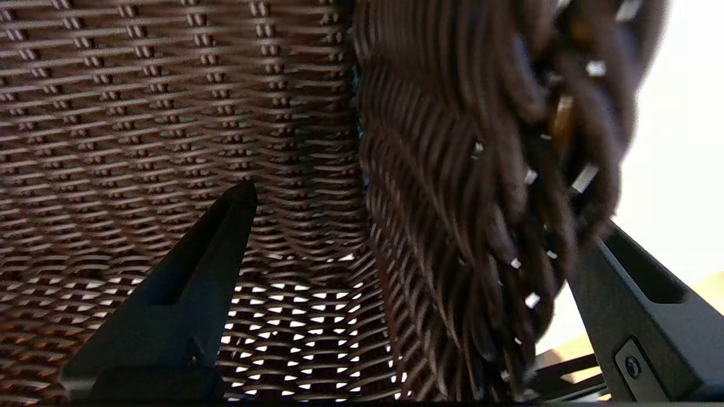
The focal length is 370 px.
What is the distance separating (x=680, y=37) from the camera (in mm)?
190

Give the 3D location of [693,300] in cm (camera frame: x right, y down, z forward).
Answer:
(7.0, 2.0, 7.7)

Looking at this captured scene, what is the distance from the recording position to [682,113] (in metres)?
0.209

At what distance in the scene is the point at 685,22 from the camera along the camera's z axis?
0.611ft

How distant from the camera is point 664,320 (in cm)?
7.2

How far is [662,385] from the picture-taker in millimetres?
71

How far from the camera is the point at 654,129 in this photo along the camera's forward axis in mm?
214

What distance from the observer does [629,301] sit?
0.260 ft

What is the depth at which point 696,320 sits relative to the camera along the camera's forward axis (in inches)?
2.87

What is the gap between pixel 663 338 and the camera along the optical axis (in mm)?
70

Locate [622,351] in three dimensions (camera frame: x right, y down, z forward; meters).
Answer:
(0.059, 0.033, 0.083)

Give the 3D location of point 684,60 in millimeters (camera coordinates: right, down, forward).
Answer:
(173, -78, 196)

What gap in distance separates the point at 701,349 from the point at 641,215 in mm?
211
